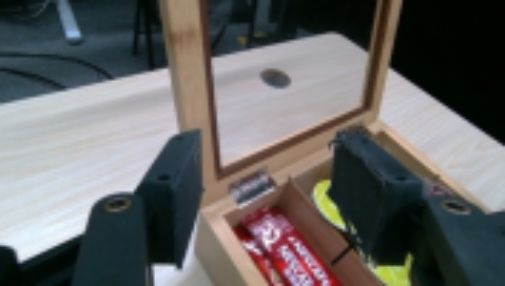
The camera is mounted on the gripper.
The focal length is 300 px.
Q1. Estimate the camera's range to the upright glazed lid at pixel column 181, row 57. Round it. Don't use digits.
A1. Sixteen centimetres

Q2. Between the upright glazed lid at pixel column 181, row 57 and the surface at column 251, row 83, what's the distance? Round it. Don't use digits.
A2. Six centimetres

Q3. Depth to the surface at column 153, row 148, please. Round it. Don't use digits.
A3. Thirty-three centimetres

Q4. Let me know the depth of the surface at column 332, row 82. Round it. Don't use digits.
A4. Twenty-seven centimetres

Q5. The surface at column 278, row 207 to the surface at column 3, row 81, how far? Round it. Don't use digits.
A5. One hundred forty-three centimetres

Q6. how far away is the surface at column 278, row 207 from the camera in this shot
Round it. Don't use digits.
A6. Twenty-seven centimetres

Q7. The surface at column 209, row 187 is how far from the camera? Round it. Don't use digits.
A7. Twenty-one centimetres

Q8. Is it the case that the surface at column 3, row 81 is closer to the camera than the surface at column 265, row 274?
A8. No

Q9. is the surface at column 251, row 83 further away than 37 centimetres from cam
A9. No

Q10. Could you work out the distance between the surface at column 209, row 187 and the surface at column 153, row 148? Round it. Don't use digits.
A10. Fifteen centimetres

